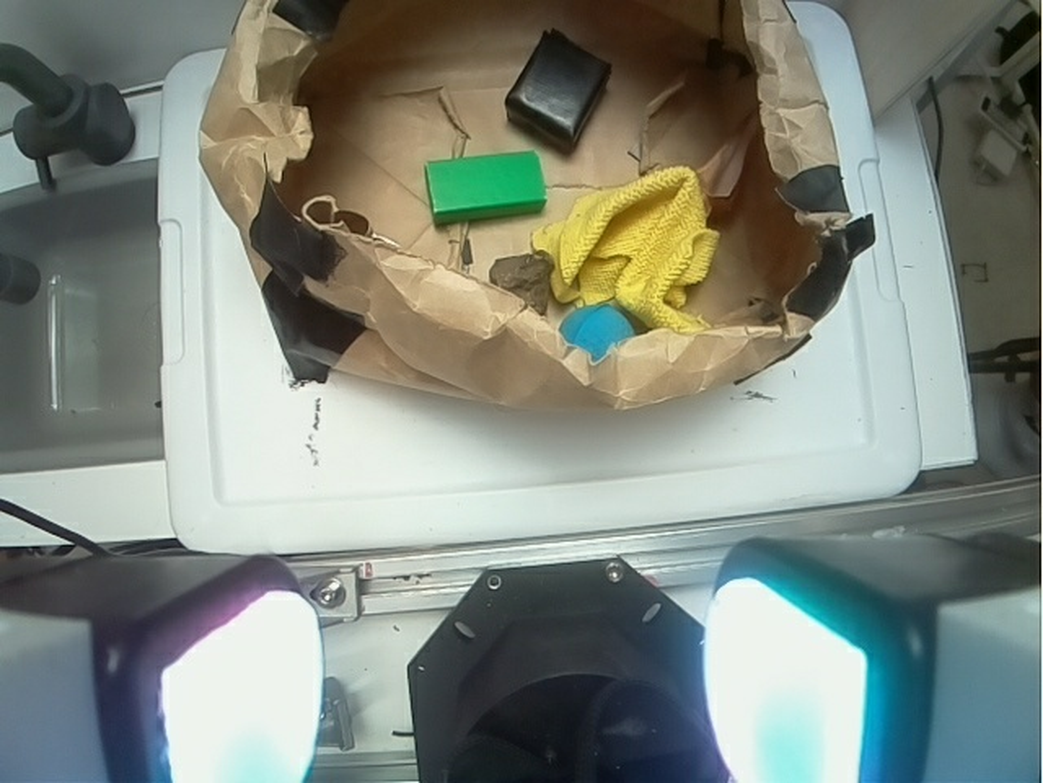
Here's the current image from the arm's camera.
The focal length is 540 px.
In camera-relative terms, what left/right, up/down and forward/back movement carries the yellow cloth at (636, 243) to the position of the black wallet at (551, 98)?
1.6 inches left, 3.2 inches up and 0.4 inches forward

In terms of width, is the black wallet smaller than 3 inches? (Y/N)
Y

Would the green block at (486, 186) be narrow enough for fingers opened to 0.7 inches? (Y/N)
N

